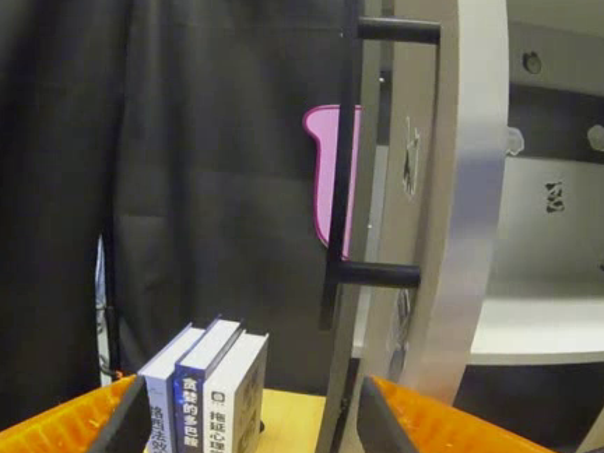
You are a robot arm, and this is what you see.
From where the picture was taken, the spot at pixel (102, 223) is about 26.9 inches away.
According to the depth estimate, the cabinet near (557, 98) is 22.5 inches from the camera.
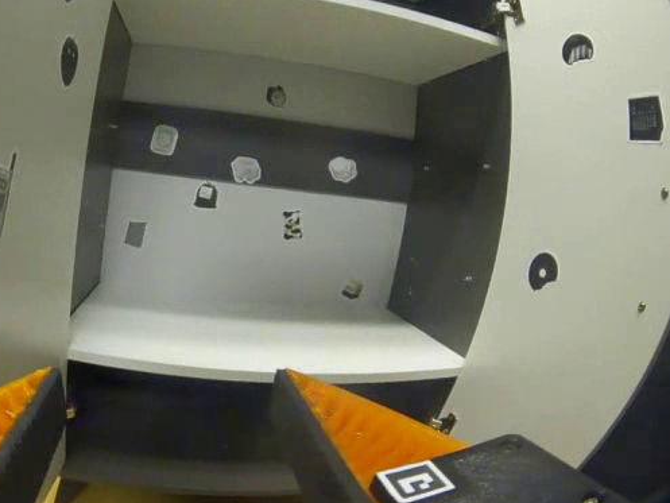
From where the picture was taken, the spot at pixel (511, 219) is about 18.4 inches away.
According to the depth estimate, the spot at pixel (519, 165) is 18.1 inches from the camera.
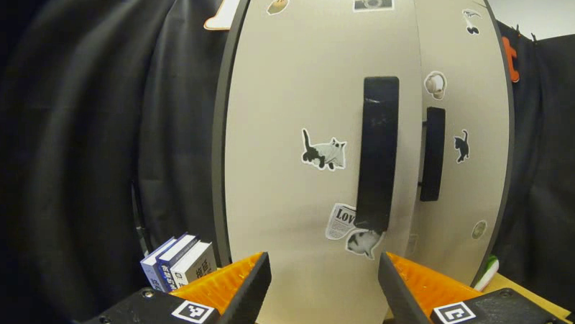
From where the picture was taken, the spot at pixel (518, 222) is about 24.8 inches away.
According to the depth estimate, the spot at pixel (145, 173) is 25.3 inches from the camera.
